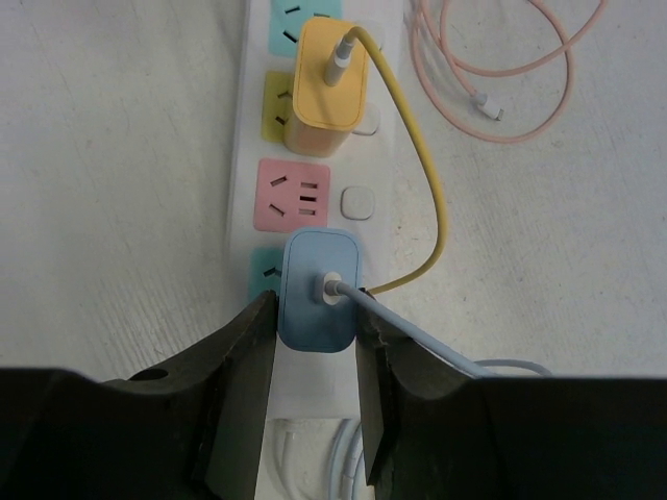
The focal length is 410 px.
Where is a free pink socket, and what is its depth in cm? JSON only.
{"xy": [295, 197], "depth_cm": 18.4}
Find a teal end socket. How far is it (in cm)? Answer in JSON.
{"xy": [263, 272], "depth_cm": 19.0}
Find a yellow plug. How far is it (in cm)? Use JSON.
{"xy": [329, 90], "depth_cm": 14.5}
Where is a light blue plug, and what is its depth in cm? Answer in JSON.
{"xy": [316, 289], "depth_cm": 13.7}
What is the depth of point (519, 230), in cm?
24.6
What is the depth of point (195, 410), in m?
0.064
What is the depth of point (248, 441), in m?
0.102
